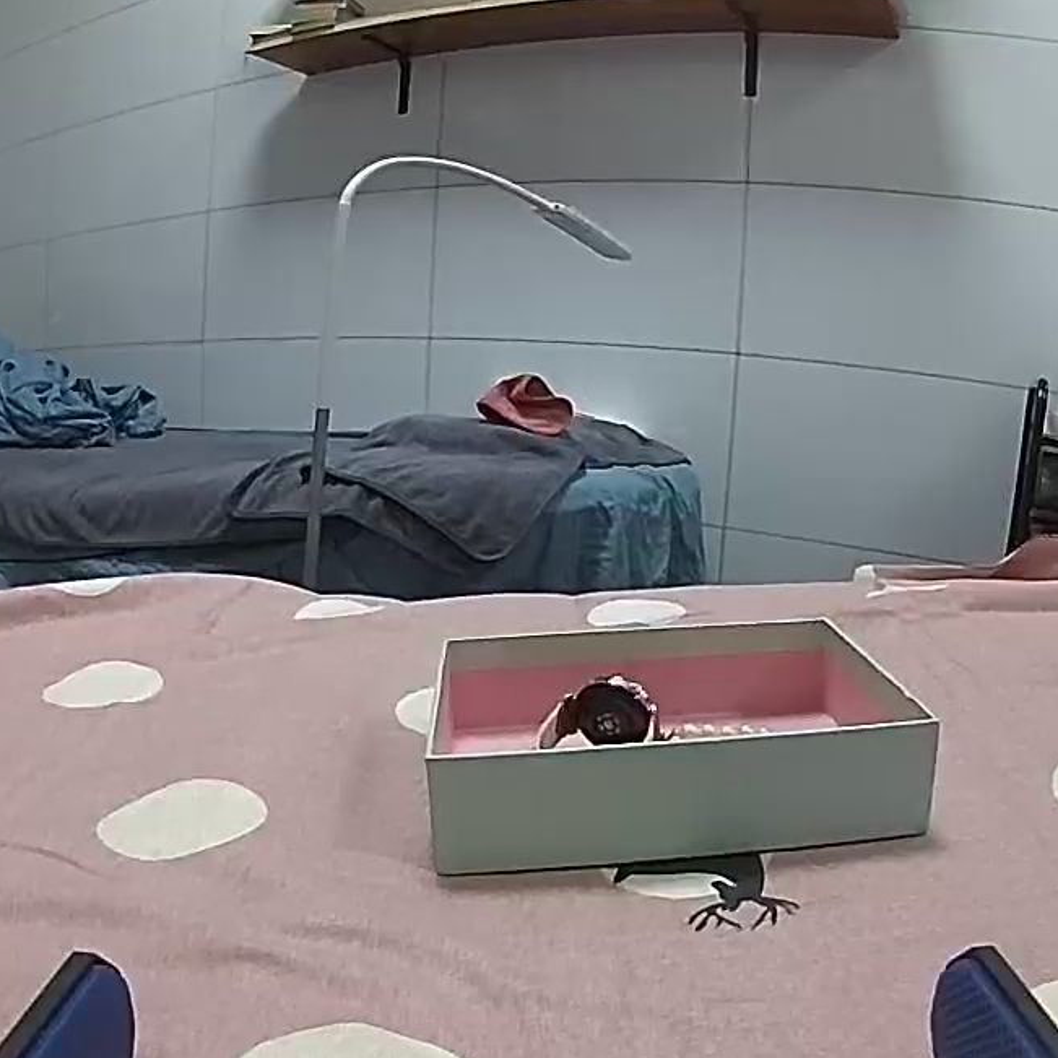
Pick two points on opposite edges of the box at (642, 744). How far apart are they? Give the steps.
Actual span ~ 19.7 cm
Opposite edges: (425, 757), (936, 727)
Span in pixels = sqrt((936 - 425)**2 + (757 - 727)**2) = 512 px
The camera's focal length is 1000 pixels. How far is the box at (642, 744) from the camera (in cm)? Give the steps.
Depth = focal length * actual span / span in pixels = 1000 * 19.7 / 512 = 38.5 cm
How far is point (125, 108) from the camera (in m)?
2.033
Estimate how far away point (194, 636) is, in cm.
62.6
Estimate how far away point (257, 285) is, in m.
1.988
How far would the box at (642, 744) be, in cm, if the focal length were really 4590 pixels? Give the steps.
Depth = focal length * actual span / span in pixels = 4590 * 19.7 / 512 = 176.6 cm
